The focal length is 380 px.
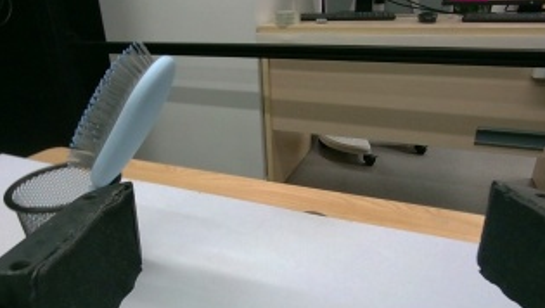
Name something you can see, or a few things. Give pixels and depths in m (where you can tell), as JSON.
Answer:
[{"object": "light blue hairbrush", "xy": [127, 116], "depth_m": 0.260}, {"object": "black mesh cup", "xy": [44, 194]}]

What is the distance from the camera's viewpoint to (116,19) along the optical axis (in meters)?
1.637

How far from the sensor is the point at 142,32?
5.263ft

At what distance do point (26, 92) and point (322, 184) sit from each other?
129.2 cm

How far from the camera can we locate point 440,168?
188.7 centimetres

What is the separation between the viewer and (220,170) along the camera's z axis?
68.28 inches

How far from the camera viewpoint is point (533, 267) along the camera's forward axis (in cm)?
7.6

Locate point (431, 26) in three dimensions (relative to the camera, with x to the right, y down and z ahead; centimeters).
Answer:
(51.3, -40.8, 122.2)

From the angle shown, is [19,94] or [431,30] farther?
[19,94]

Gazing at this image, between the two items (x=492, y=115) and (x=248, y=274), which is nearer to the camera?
(x=248, y=274)

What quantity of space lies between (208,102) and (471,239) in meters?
1.351

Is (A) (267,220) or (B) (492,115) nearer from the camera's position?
(A) (267,220)

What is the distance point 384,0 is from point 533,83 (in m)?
0.829

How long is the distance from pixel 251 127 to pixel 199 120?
0.249 meters

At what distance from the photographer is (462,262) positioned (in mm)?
347

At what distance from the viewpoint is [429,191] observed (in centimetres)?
168.6

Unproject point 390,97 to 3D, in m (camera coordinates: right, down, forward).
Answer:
(0.422, -0.200, 1.355)

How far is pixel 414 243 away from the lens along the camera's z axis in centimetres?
37.8
